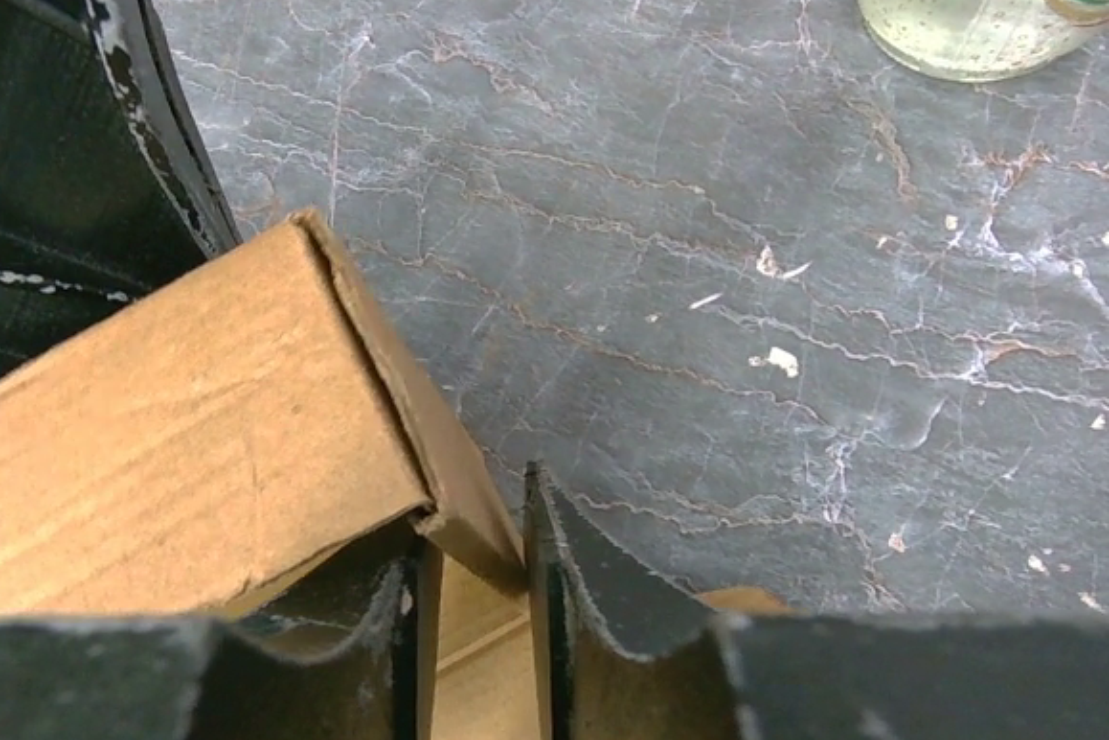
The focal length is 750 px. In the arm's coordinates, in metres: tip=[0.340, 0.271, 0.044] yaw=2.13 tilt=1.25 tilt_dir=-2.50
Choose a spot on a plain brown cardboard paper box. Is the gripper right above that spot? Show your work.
Plain brown cardboard paper box: at (209, 441)
Spot straight below the gripper: (481, 485)
Offset right in the image ≈ -0.019 m
Offset up in the image ≈ -0.008 m (measured in the arm's xy plane; from this camera angle, the point appears above the landing spot)
Image right, in the arm's axes = (cos(yaw), sin(yaw)) = (cos(2.13), sin(2.13)) = (-0.531, 0.848)
Image up, in the arm's axes = (-sin(yaw), cos(yaw)) = (-0.848, -0.531)
Move = offset right * image right + offset up * image up = -0.019 * (-0.531, 0.848) + (-0.008) * (-0.848, -0.531) = (0.017, -0.012) m
Goal = tip + move = (0.340, 0.271) + (0.017, -0.012) = (0.357, 0.259) m
Length of the move = sqrt(0.017^2 + (-0.012)^2) = 0.021 m
Lined up (within 0.02 m)? 0.021 >= 0.02, so no
